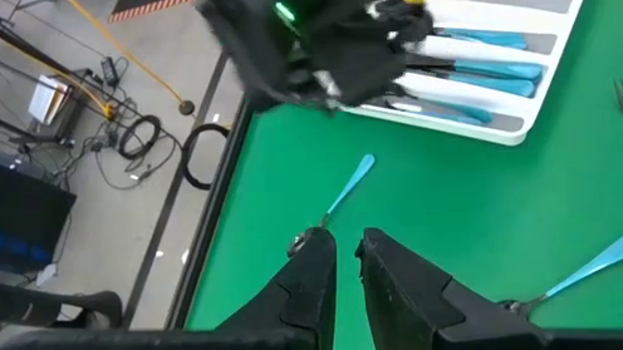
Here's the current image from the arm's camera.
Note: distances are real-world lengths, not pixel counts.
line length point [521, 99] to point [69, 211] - 2.6 m
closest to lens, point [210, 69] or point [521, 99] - Point [521, 99]
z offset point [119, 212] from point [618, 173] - 1.8 m
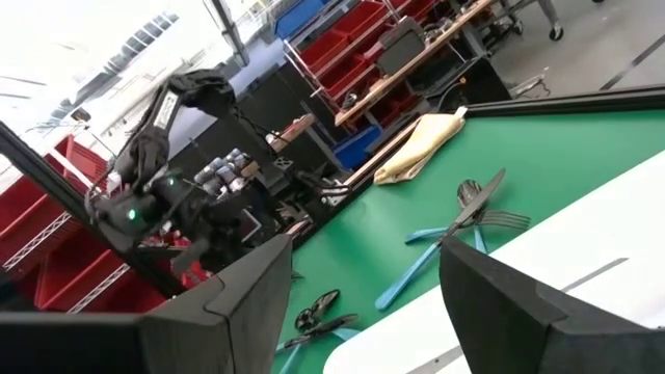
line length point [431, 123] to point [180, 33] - 3.5 m
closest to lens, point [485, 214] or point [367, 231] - Point [485, 214]
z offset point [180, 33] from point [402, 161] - 2.8 m
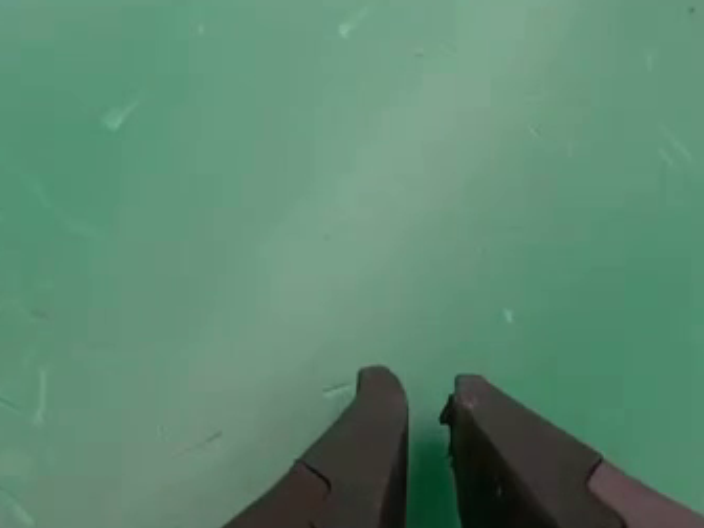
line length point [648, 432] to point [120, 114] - 0.1 m
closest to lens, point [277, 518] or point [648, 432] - Point [277, 518]
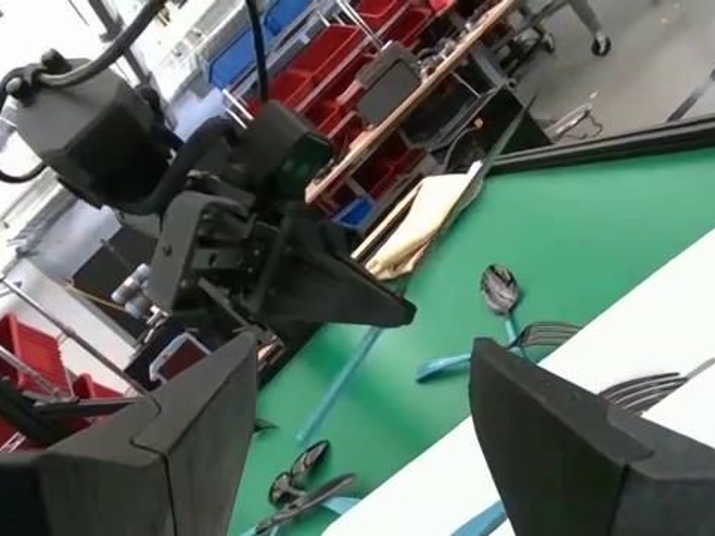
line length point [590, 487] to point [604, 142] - 0.5 m
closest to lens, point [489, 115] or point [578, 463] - Point [578, 463]
